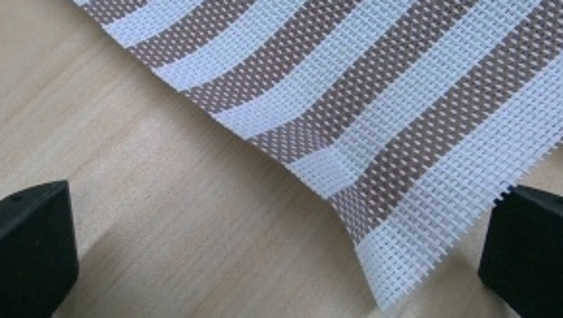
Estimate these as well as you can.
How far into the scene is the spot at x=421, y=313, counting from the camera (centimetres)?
Approximately 10cm.
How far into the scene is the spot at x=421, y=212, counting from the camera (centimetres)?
Approximately 9cm.
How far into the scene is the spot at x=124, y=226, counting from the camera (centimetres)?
Approximately 10cm.
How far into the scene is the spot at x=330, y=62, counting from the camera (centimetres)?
Approximately 11cm.
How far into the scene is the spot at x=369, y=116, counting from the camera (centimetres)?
Approximately 10cm.
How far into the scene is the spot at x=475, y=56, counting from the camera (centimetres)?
Approximately 10cm.
